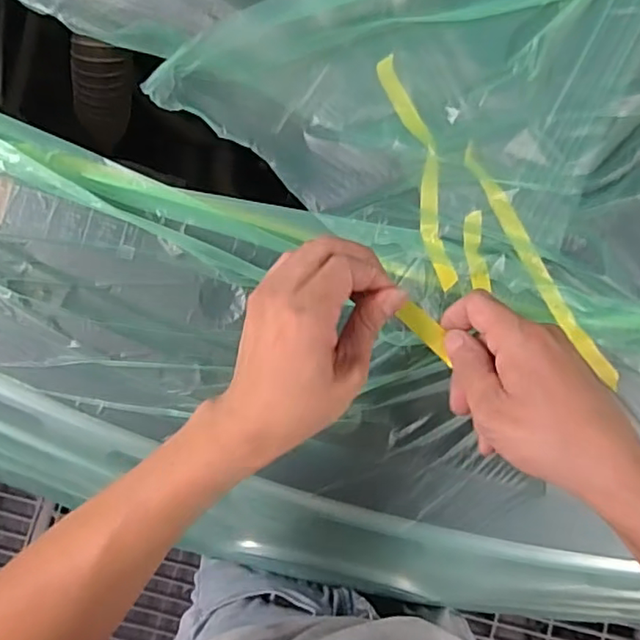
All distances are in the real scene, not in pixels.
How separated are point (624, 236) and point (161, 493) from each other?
0.415 metres

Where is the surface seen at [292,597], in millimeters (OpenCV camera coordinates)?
(-30, 300, 629)

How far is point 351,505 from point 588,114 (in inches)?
14.97

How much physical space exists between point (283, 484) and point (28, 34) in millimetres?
526

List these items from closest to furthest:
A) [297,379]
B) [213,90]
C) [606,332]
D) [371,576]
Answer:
[297,379] < [213,90] < [606,332] < [371,576]

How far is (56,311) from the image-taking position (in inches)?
17.76

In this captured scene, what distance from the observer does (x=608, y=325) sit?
1.644 ft

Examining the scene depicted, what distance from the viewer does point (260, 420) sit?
0.330m

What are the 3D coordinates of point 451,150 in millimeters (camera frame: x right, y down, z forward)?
(108, -139, 476)

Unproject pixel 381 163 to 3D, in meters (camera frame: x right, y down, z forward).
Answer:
(0.049, -0.126, 0.467)

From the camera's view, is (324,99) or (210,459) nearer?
(210,459)

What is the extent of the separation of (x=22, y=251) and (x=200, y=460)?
0.803 feet

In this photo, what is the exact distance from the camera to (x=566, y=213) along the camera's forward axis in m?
0.486

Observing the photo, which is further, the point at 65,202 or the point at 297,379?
the point at 65,202

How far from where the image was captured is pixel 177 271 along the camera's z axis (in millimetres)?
474

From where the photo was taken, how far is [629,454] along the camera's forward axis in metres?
0.299

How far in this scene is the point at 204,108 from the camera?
452 millimetres

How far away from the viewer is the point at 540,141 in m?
0.474

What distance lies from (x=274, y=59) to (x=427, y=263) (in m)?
0.204

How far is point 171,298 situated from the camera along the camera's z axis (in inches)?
18.63

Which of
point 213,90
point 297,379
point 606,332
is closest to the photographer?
point 297,379

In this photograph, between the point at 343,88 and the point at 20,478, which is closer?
the point at 343,88

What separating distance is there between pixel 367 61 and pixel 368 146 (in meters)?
0.069
